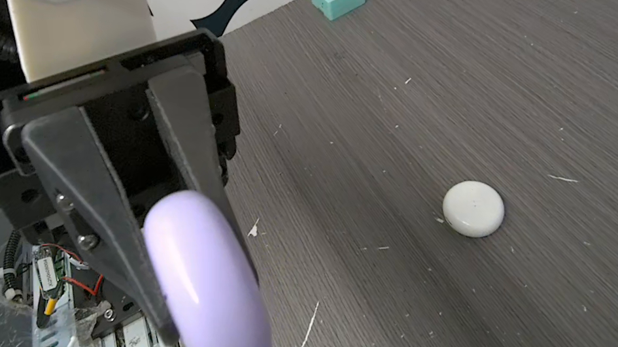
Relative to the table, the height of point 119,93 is 27.8 cm.
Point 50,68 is 28.7 cm above the table.
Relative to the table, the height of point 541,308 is 0.0 cm.
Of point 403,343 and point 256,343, point 256,343 is higher.
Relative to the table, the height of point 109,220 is 27.0 cm.
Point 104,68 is 27.9 cm above the table.
